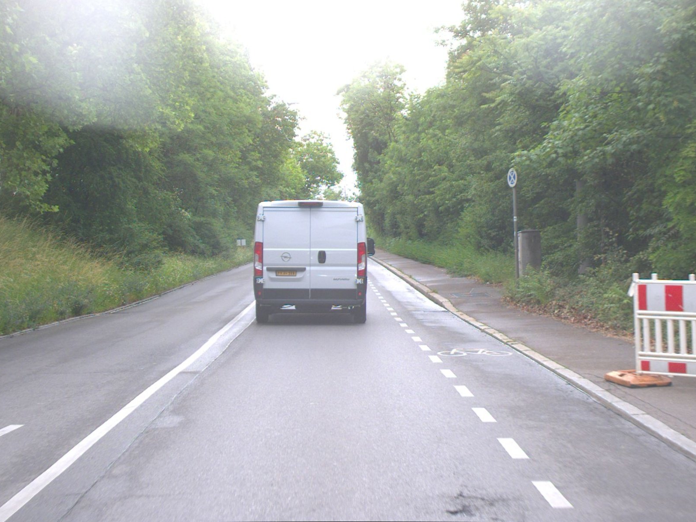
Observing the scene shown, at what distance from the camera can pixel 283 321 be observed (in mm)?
26347

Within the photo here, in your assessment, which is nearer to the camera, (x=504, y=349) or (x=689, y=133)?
(x=504, y=349)

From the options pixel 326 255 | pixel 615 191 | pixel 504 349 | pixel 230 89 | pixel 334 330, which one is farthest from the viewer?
pixel 230 89

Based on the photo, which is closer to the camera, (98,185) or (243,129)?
(98,185)

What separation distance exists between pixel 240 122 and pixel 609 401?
53867mm

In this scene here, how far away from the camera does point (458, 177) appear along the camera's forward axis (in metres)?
60.5

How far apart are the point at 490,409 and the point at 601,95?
13.7m

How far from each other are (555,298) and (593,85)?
176 inches

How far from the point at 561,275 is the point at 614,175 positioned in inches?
220

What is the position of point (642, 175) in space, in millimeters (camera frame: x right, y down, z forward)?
(5518, -1593, 27924)

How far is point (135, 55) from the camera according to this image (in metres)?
36.2

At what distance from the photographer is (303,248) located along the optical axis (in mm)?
25799

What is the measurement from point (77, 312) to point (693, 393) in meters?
17.8

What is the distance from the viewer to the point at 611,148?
77.7 feet

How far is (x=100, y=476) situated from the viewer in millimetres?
9531

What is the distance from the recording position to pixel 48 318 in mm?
26371

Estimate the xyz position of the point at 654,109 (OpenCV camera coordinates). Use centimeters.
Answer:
(518, -254, 2524)

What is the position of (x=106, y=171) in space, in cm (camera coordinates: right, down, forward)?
(-767, -283, 4729)

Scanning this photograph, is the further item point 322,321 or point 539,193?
point 539,193

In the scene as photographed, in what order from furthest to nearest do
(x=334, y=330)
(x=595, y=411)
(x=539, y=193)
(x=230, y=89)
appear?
(x=230, y=89), (x=539, y=193), (x=334, y=330), (x=595, y=411)

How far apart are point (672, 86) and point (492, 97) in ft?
57.3

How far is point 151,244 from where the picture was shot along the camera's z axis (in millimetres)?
47043

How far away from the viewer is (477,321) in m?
26.4
